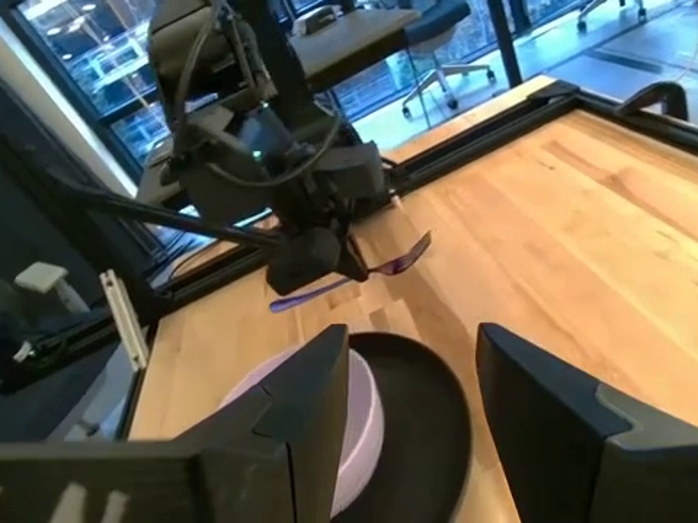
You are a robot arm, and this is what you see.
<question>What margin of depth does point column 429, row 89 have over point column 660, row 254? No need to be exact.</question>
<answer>I'd say 3151 mm.</answer>
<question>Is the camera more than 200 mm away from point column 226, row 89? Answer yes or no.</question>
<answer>Yes.</answer>
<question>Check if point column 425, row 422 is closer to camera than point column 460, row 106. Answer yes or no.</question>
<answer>Yes.</answer>
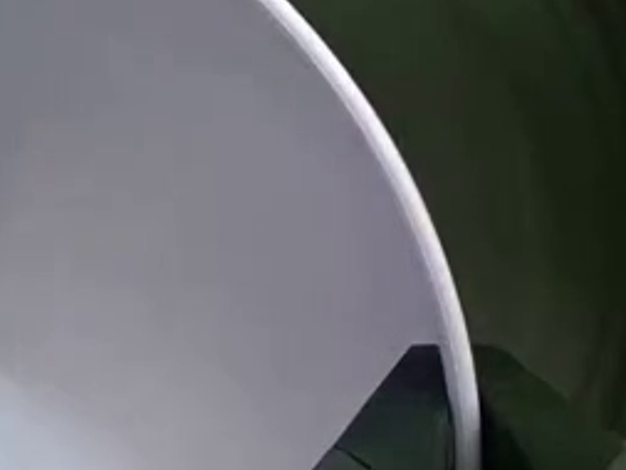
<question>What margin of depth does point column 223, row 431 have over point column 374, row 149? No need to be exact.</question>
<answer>I'd say 37 mm.</answer>
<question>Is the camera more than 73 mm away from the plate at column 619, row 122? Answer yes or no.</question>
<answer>Yes.</answer>
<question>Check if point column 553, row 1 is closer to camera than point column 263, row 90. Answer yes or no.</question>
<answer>No.</answer>
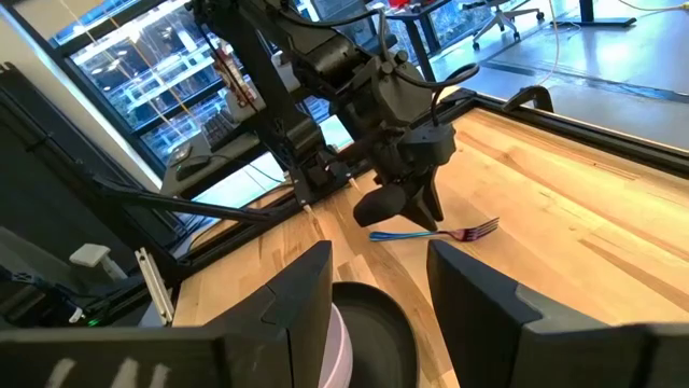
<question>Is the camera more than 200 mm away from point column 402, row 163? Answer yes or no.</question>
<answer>Yes.</answer>
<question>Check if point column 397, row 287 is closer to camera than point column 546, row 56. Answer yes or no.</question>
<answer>Yes.</answer>
